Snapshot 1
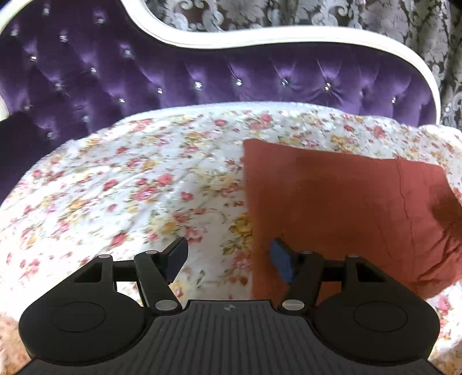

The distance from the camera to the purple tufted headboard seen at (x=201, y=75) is forty-five centimetres.
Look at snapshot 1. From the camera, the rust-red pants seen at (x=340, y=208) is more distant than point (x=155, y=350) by sixteen centimetres.
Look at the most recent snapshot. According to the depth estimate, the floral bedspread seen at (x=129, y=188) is twenty-nine centimetres from the camera.
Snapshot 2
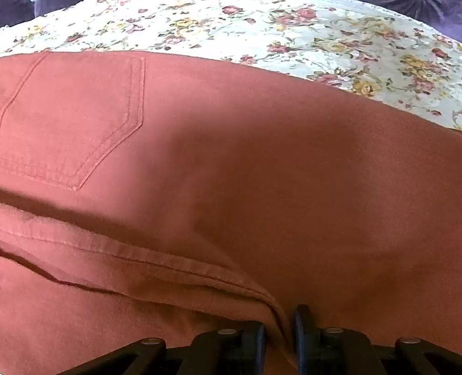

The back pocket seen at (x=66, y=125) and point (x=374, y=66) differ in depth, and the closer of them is the back pocket seen at (x=66, y=125).
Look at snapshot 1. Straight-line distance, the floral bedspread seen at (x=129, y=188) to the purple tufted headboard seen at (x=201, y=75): thirty-two centimetres.
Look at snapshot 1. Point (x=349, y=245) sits seventeen centimetres from the camera.
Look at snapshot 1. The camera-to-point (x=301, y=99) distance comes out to forty-four centimetres.
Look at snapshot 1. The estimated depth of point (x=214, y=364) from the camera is four centimetres.
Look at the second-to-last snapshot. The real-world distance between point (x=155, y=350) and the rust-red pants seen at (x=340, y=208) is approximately twenty-one centimetres.
